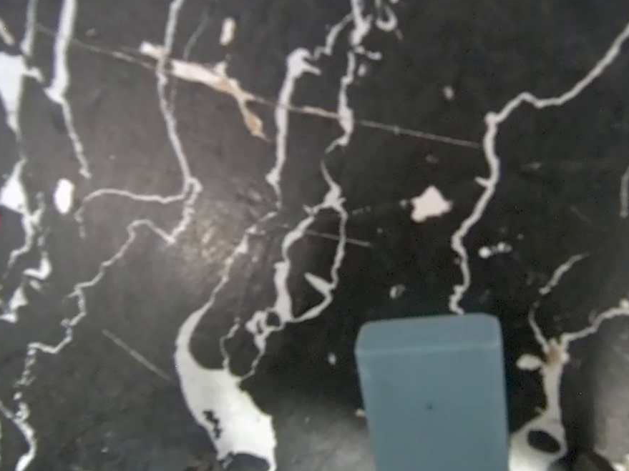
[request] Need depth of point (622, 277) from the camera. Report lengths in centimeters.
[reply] about 8 centimeters
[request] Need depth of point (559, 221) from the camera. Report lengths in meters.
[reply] about 0.07 meters
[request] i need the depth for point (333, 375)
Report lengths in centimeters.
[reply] about 10 centimeters
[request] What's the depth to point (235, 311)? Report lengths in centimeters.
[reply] about 10 centimeters
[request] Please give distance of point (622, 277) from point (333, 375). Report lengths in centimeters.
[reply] about 6 centimeters
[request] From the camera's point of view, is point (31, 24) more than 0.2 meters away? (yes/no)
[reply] no
